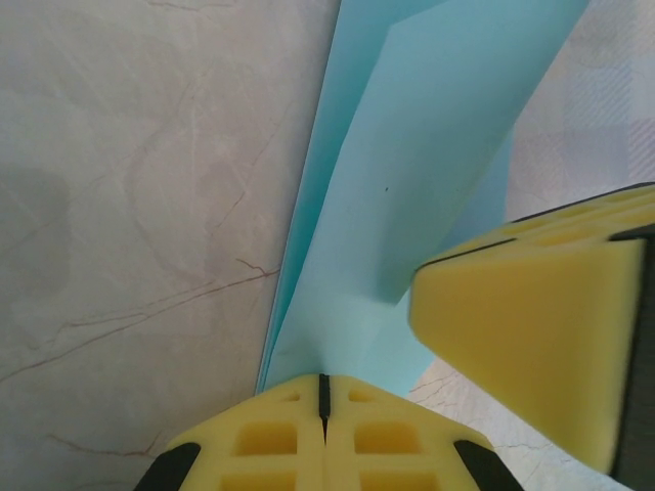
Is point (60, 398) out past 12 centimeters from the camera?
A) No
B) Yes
A)
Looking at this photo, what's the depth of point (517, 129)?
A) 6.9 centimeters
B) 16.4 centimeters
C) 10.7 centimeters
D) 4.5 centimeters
B)
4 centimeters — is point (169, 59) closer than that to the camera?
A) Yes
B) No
B)
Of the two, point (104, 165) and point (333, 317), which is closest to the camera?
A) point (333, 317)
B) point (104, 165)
B)
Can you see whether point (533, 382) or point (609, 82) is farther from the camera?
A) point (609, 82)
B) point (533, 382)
A)
